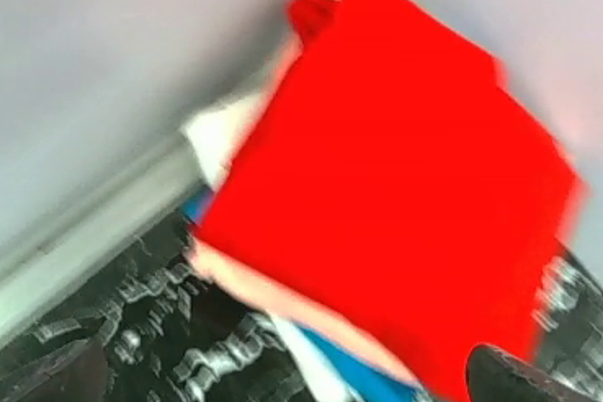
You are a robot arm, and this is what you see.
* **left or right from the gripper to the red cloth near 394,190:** Right.
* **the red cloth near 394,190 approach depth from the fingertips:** 228 mm.
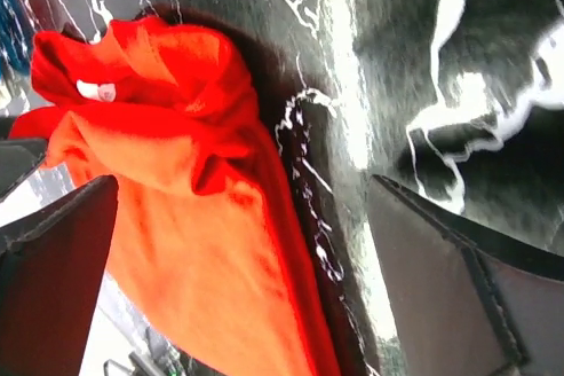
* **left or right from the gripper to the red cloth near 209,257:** Left.
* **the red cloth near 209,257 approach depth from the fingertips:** 16 mm.
